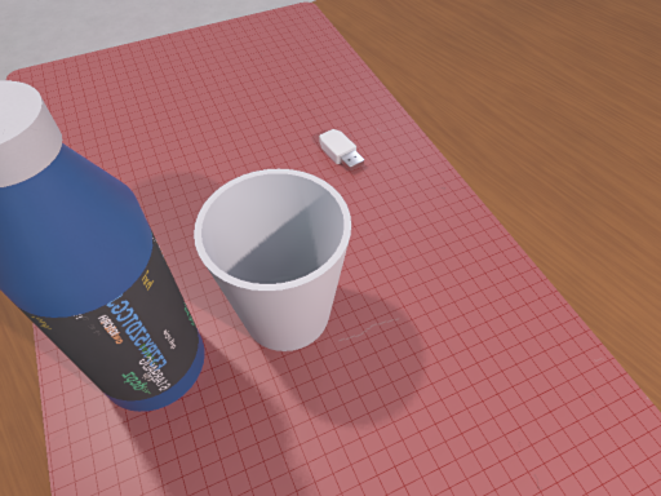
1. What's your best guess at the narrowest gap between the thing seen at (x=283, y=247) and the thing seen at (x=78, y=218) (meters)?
0.013
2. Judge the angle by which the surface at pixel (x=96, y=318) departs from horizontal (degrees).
90
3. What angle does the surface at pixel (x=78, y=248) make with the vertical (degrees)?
23
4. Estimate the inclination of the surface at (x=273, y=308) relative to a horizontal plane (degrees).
82
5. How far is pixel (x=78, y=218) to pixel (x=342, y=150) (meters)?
0.214
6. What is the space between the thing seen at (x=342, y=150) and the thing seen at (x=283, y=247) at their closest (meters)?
0.087
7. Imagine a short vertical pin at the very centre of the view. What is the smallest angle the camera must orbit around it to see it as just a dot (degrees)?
37
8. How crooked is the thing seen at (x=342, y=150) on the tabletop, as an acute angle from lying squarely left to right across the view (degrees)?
56
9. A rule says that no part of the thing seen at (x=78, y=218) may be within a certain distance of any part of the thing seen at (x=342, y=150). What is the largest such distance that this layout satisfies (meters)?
0.144
